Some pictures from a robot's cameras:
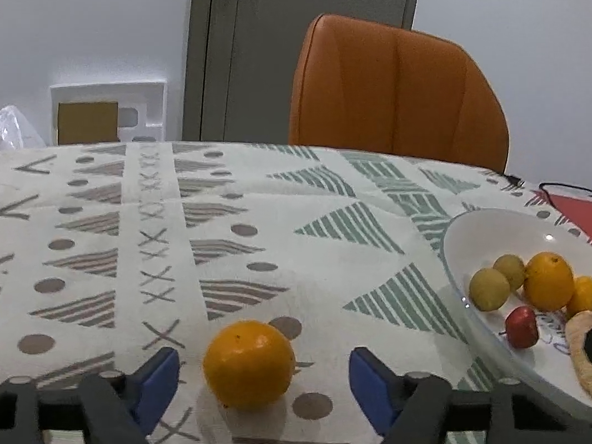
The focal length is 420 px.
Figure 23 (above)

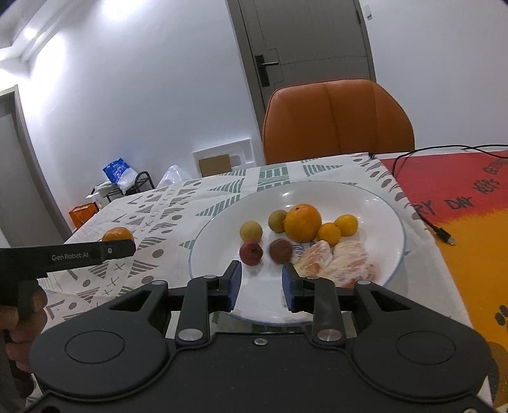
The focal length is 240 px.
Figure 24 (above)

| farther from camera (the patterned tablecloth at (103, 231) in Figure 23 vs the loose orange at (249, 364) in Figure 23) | patterned tablecloth |
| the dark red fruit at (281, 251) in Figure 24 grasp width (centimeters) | 2.4 |
